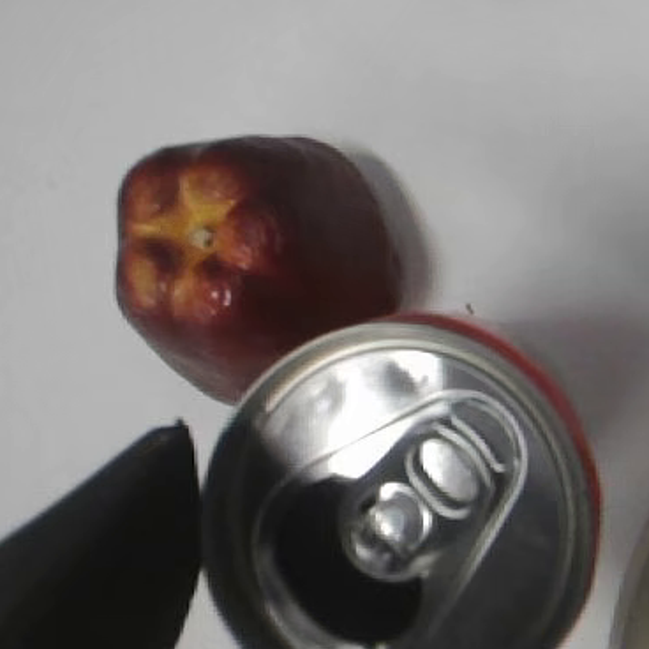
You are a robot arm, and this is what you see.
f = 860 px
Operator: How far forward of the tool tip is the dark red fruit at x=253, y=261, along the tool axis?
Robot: About 77 millimeters.
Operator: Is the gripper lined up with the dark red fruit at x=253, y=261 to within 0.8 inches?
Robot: Nope.
